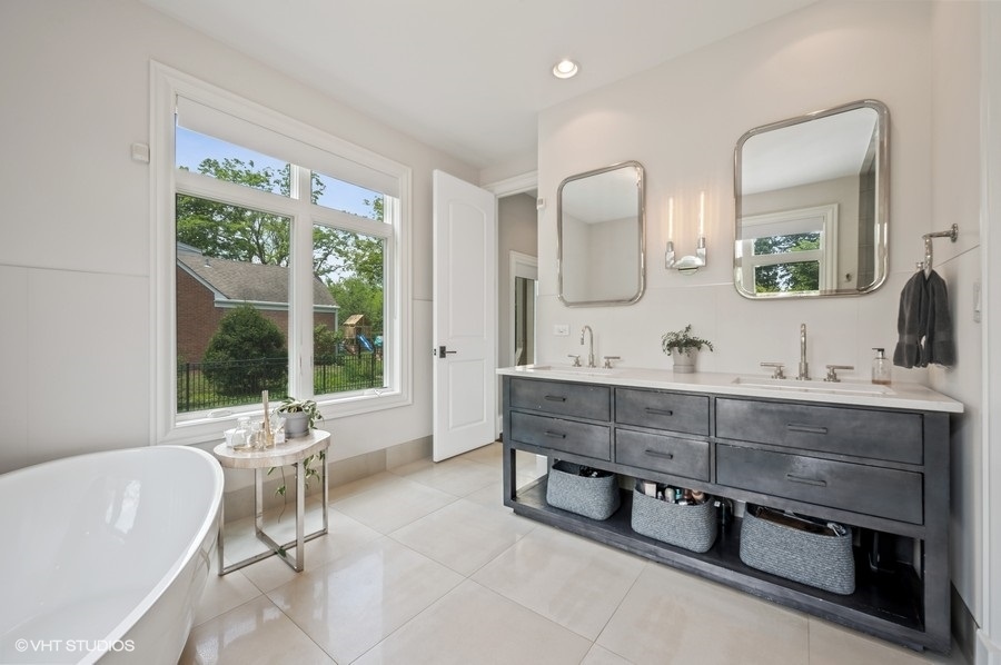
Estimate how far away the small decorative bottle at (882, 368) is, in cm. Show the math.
Opposite edges: (881, 347), (881, 384)
Real size ≈ 17.3 cm
Size in pixels = 384 - 347 = 37 px
Focal length ≈ 390 px
Depth = focal length · real size / size in pixels = 390 · 17.3 / 37 = 182.4 cm
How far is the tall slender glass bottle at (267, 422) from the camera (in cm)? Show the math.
Opposite edges: (266, 390), (268, 447)
Real size ≈ 27.8 cm
Size in pixels = √((268 - 266)² + (447 - 390)²) = 57 px
Depth = focal length · real size / size in pixels = 390 · 27.8 / 57 = 190.2 cm
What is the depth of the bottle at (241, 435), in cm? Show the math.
Opposite edges: (244, 416), (241, 449)
Real size ≈ 15.4 cm
Size in pixels = √((244 - 241)² + (449 - 416)²) = 33 px
Depth = focal length · real size / size in pixels = 390 · 15.4 / 33 = 182.0 cm
